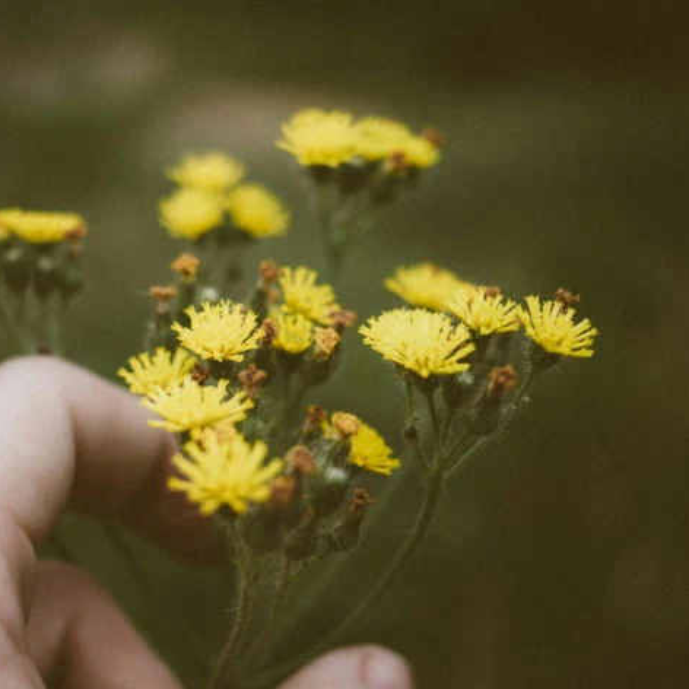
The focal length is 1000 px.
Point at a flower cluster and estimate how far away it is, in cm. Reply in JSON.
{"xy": [219, 203], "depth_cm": 17.8}
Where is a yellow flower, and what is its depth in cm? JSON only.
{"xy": [419, 340], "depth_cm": 13.0}
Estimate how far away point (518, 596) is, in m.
0.211
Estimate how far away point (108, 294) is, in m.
0.251
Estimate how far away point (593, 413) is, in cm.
23.1
